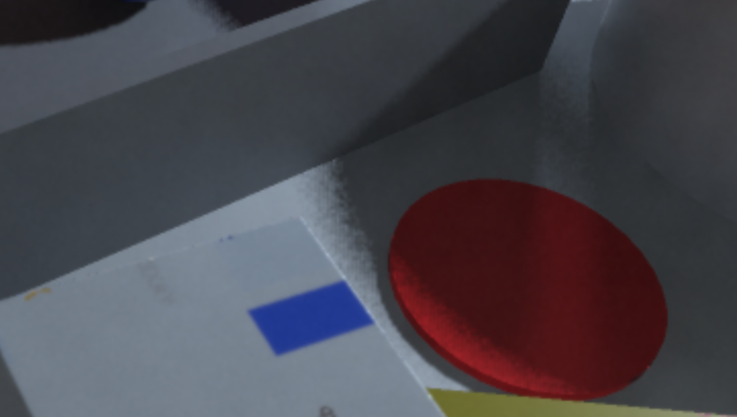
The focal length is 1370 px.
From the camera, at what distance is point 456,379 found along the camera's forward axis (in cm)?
44.7

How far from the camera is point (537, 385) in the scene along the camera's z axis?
44.8 centimetres

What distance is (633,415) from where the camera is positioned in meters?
0.427

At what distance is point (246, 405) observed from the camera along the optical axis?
226mm

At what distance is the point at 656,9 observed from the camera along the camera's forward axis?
52.3 centimetres

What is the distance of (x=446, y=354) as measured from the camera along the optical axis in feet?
1.477

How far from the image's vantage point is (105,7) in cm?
53.3
